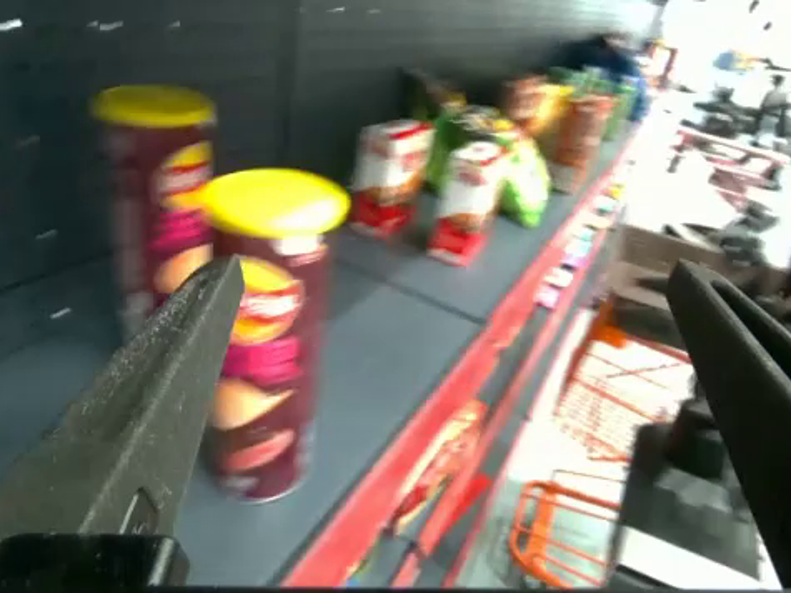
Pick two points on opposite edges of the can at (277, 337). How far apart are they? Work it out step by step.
True size ≈ 21.8 cm
Endpoints: (277, 169), (277, 497)
Apparent size = 497 − 169 = 328 px
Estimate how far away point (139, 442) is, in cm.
7.7
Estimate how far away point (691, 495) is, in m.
0.647
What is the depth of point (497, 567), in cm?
140.0
